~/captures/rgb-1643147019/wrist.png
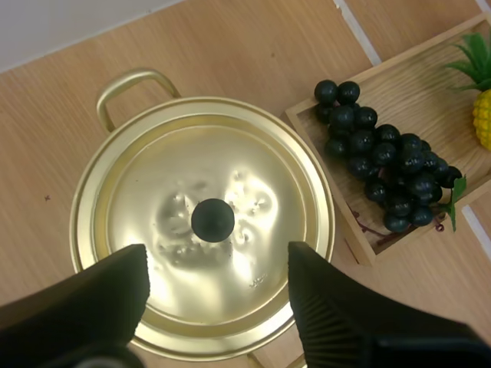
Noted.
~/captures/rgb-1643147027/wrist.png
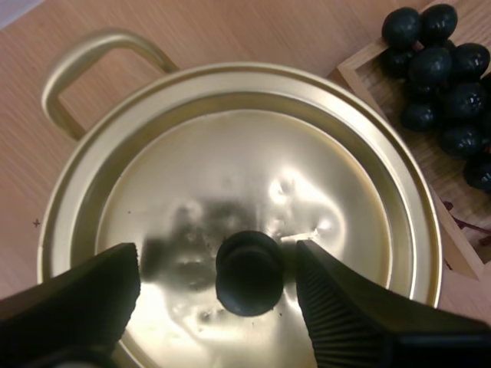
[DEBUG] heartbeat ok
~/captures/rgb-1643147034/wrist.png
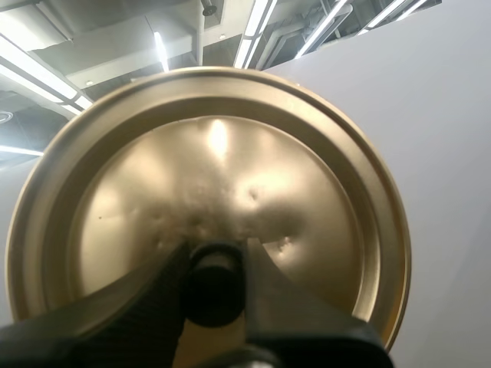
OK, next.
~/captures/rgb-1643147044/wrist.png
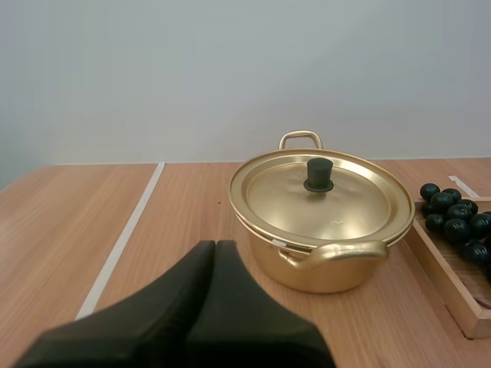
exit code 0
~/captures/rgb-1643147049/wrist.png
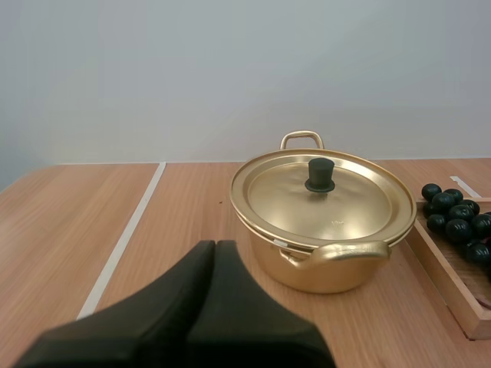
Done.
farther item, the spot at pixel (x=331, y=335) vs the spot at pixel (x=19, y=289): spot at pixel (x=19, y=289)
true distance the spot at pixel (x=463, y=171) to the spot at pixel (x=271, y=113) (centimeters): 31.4
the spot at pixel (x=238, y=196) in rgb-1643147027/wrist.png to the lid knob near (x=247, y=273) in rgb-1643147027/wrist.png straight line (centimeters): 3.4
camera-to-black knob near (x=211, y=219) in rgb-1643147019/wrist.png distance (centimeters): 17.0
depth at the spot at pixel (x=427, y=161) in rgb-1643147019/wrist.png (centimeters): 24.6
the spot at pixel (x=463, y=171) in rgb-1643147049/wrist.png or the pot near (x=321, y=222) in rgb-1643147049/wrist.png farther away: spot at pixel (x=463, y=171) in rgb-1643147049/wrist.png
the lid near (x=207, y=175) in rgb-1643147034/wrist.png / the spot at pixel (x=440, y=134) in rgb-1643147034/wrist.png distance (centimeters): 47.8
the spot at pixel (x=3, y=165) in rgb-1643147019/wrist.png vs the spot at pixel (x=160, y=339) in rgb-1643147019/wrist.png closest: spot at pixel (x=160, y=339) in rgb-1643147019/wrist.png
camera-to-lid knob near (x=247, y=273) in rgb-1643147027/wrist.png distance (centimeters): 10.6
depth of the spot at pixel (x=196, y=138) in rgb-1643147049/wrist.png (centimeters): 48.1
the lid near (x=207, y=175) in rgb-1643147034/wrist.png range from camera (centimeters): 15.6
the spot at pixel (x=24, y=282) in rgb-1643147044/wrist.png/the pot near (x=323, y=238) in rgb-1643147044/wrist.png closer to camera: pot near (x=323, y=238) in rgb-1643147044/wrist.png
